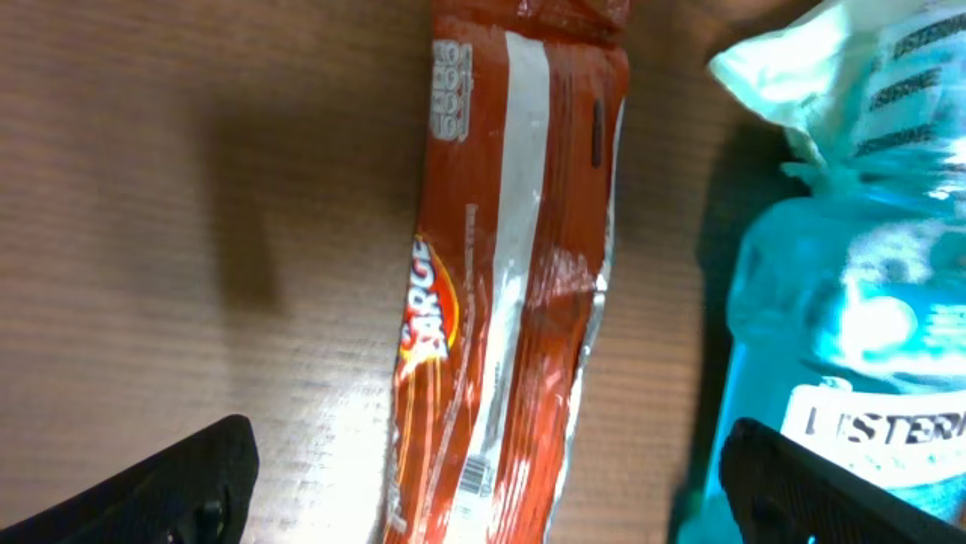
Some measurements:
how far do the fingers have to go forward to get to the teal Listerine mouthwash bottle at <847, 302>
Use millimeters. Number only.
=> 21
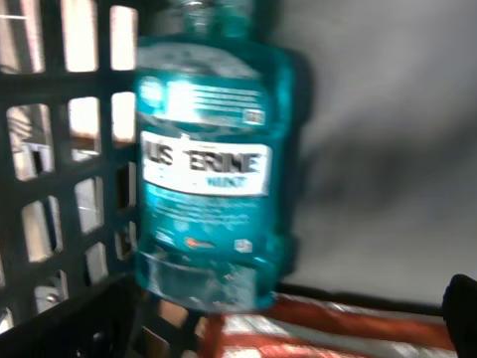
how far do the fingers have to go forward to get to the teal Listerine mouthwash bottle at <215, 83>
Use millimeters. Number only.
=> 58
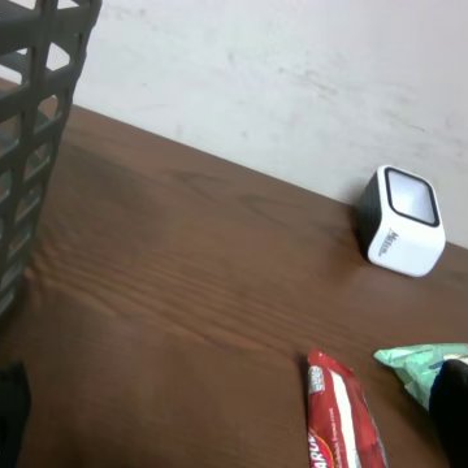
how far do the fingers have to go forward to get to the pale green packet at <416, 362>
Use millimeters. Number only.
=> 205
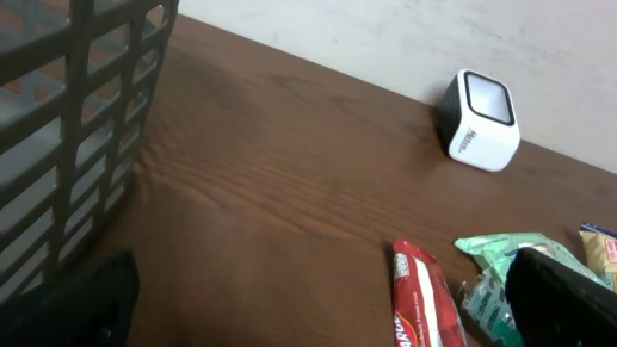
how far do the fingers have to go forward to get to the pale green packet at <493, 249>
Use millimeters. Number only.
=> 205
